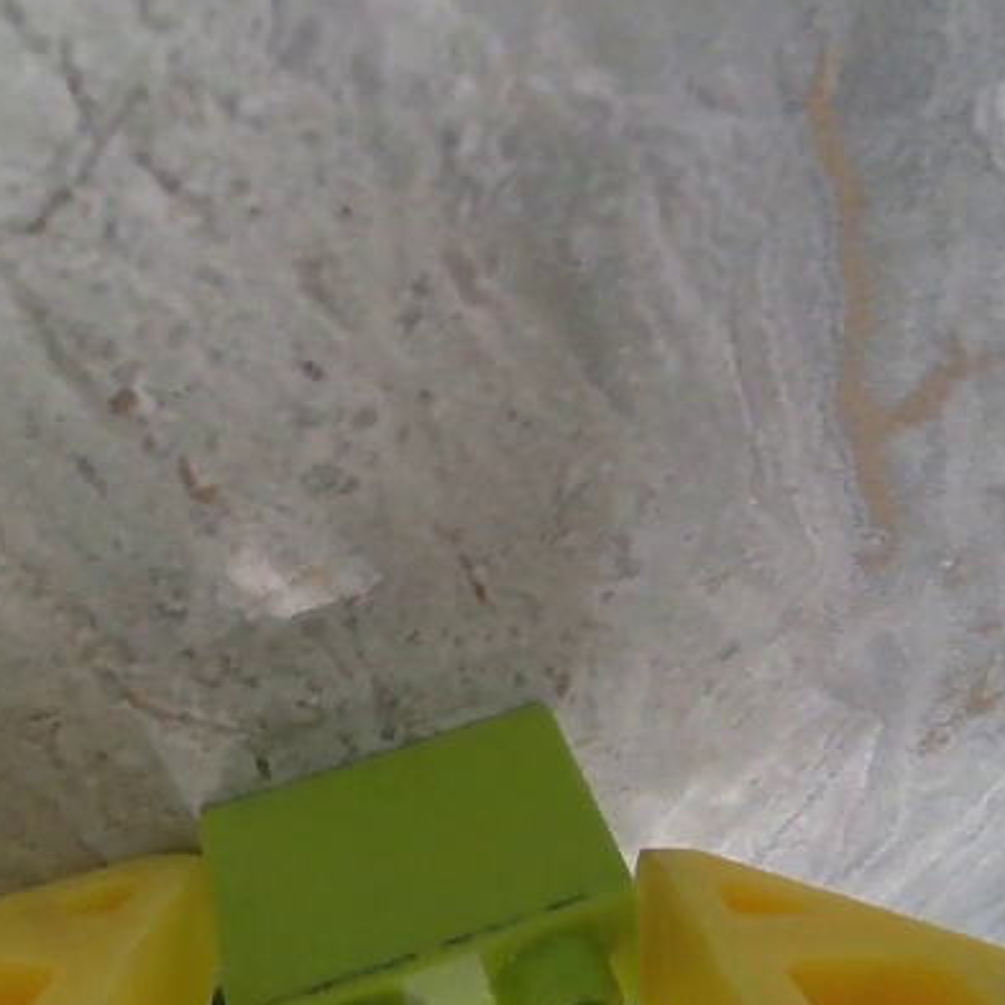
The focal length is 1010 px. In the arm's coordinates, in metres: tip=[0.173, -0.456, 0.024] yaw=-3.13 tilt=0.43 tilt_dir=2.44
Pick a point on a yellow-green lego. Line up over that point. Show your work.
Yellow-green lego: at (395, 870)
Going straight down, the gripper lands at: (420, 903)
Offset right in the picture ≈ -0.004 m
Offset up in the picture ≈ 0.015 m
Picture right, in the arm's axes = (cos(yaw), sin(yaw)) = (cos(-3.13), sin(-3.13)) = (-1.000, -0.012)
Picture up, in the arm's axes = (-sin(yaw), cos(yaw)) = (0.012, -1.000)
Move = offset right × picture right + offset up × picture up = -0.004 × (-1.000, -0.012) + 0.015 × (0.012, -1.000) = (0.004, -0.015) m
Target = tip + move = (0.173, -0.456) + (0.004, -0.015) = (0.177, -0.471) m
Distance to move = √(0.004² + (-0.015)²) = 0.016 m
Lined up before moving (within 0.02 m)? 0.016 < 0.02, so yes
